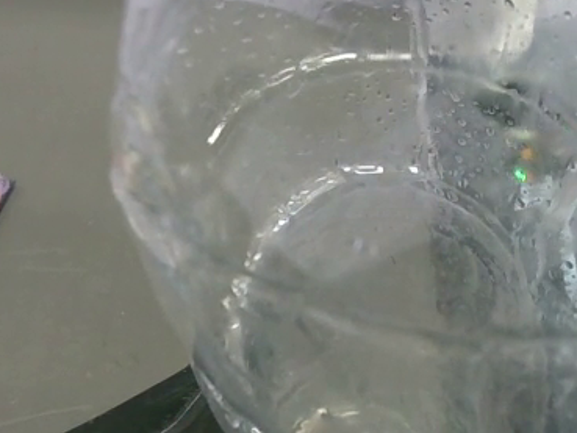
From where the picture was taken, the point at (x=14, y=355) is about 19 in away.
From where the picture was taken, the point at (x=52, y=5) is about 31 in away.
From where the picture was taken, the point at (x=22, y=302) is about 20 in away.
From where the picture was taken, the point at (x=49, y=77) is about 27 in away.
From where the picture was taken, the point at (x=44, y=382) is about 19 in away.
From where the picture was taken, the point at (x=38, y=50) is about 28 in away.
